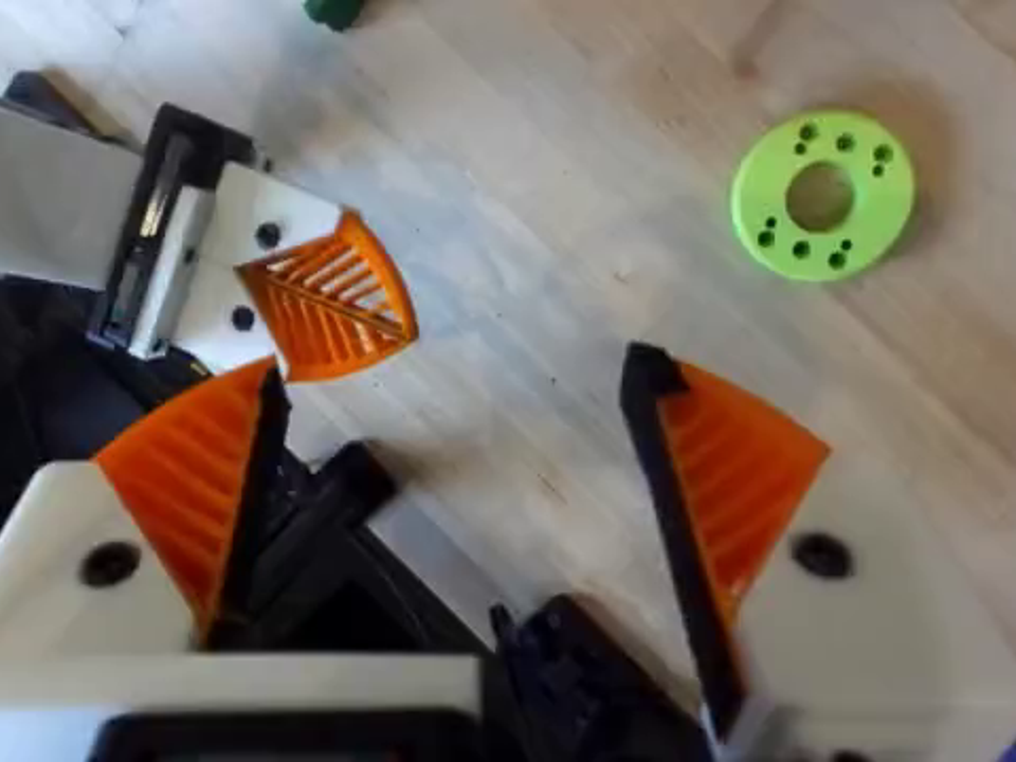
**Question:** Not the length, the width: how wide is the lime-green disc at (x=843, y=140), in inches? Roughly is fine. Answer in a sentence.
**Answer:** To grasp the lime-green disc at (x=843, y=140), the gripper must open about 3 inches.

**Question:** From this vantage point, how far off is the lime-green disc at (x=843, y=140), in inches? Roughly is fine. Answer in a sentence.
**Answer:** The distance between the lens and the lime-green disc at (x=843, y=140) is 16 inches.

